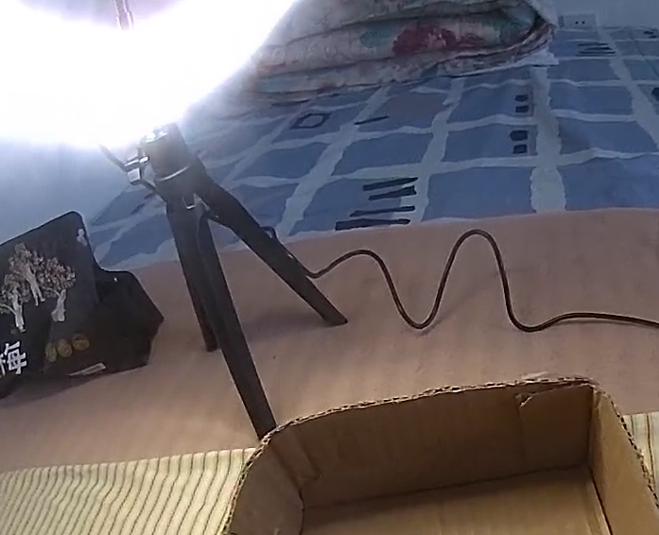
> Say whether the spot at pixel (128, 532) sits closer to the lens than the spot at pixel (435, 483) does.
no
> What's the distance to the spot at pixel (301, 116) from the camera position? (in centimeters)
102.1 cm
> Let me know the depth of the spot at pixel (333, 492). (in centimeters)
28.7 cm
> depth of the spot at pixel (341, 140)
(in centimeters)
85.3 cm
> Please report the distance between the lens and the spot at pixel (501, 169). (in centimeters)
63.4 cm
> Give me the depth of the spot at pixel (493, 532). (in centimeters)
24.8 cm
